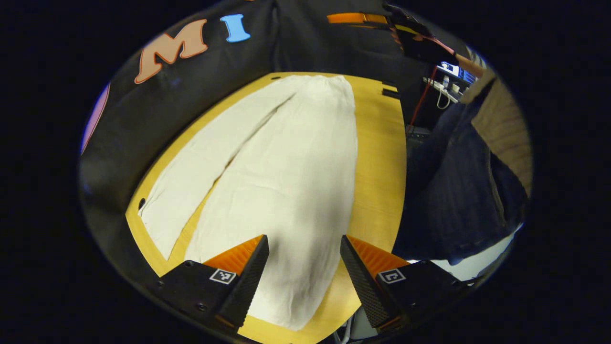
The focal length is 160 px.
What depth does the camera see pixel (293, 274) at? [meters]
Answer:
0.167m
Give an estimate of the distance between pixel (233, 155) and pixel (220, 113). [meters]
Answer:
0.293m
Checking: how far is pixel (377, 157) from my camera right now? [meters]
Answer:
0.276m
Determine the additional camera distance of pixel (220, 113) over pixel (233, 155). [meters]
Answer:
0.146m
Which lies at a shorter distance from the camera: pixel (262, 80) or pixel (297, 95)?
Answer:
pixel (297, 95)
